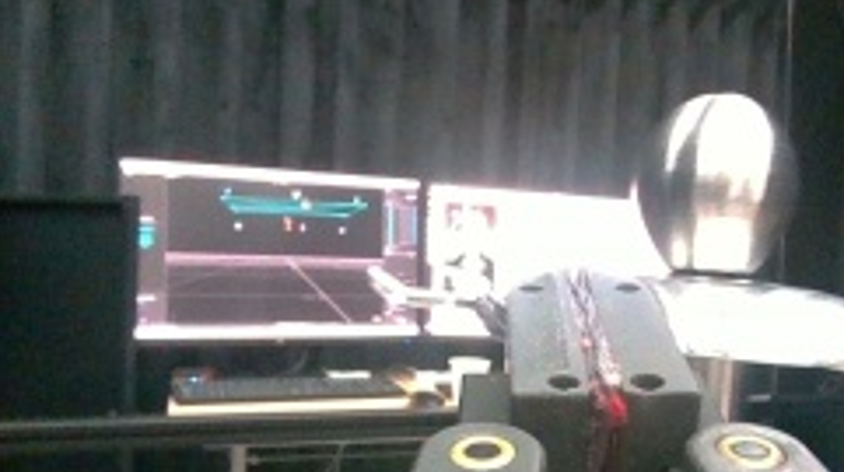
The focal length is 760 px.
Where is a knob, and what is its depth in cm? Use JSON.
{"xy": [716, 183], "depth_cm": 14.3}
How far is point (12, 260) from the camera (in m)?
1.52
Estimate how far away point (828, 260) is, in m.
1.46
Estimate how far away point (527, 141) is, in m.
2.17
